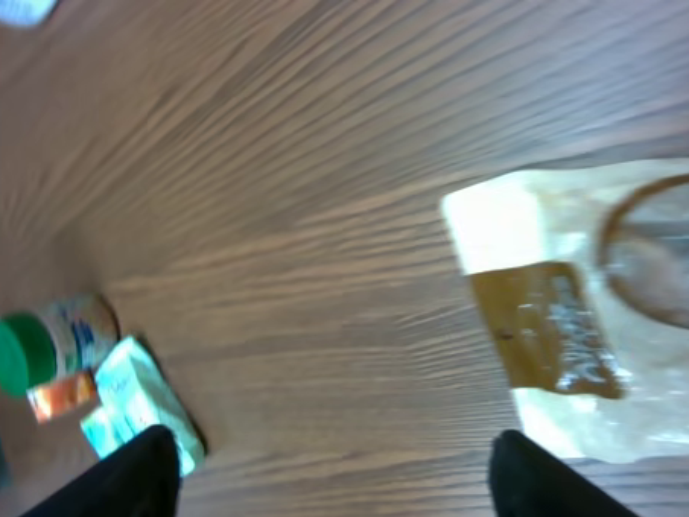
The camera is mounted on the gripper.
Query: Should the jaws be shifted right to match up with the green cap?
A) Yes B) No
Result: B) No
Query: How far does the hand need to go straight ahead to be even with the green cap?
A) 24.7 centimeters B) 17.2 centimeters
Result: A) 24.7 centimeters
